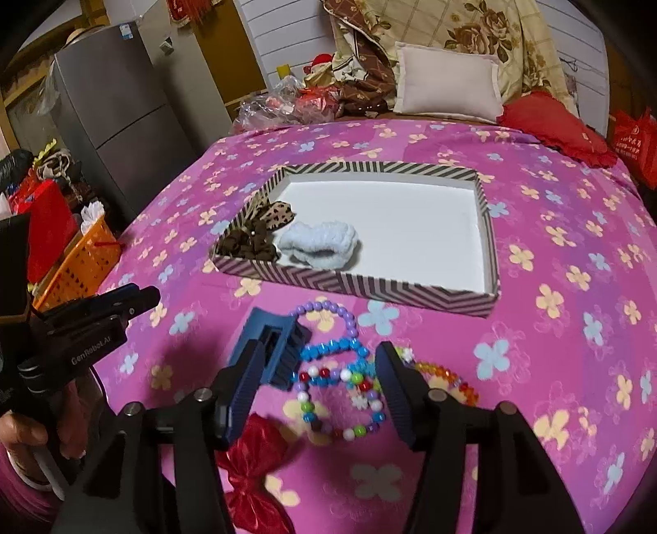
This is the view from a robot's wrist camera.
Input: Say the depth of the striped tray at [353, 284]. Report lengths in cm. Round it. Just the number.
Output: 23
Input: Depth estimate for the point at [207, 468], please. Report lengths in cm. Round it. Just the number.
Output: 5
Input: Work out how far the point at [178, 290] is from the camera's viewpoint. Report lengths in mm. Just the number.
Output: 339
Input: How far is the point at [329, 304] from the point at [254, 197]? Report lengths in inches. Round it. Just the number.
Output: 9
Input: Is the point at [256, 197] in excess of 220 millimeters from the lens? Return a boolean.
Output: true
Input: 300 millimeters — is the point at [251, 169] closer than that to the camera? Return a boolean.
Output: false
